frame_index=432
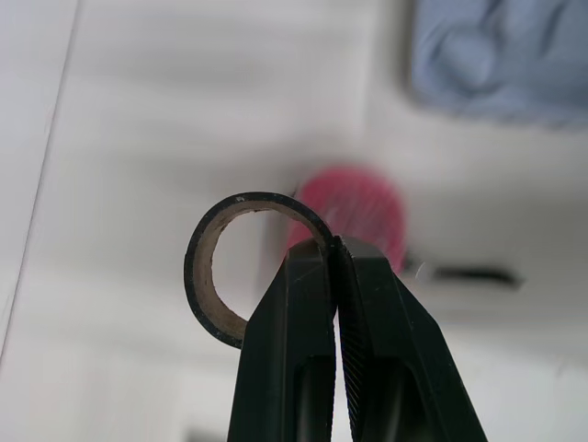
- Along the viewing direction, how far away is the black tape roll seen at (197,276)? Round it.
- 9 cm
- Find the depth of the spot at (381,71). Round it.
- 19 cm
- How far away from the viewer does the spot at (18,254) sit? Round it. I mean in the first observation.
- 20 cm
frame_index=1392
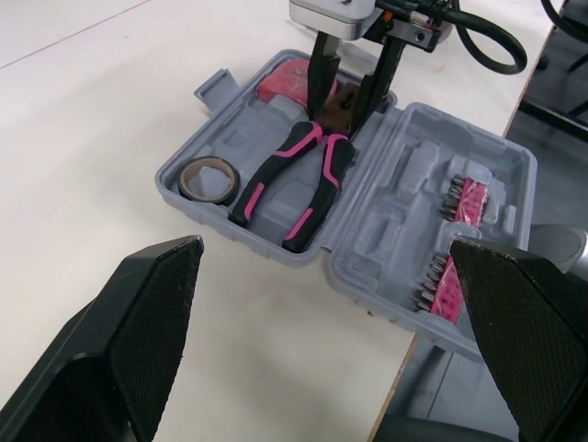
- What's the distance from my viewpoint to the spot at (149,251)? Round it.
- 8 cm
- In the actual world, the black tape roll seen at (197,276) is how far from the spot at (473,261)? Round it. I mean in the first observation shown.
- 14 cm
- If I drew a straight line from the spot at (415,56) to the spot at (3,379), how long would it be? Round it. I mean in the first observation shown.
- 27 cm
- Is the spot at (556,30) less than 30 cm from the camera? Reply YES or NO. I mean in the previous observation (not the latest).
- YES
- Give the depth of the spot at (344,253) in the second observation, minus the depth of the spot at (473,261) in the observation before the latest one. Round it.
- 5 cm
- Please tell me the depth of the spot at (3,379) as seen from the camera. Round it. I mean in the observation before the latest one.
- 19 cm
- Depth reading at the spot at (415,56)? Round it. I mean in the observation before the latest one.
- 18 cm
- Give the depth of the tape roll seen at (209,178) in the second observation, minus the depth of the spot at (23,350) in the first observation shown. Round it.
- 7 cm
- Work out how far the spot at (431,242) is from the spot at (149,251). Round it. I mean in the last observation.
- 21 cm
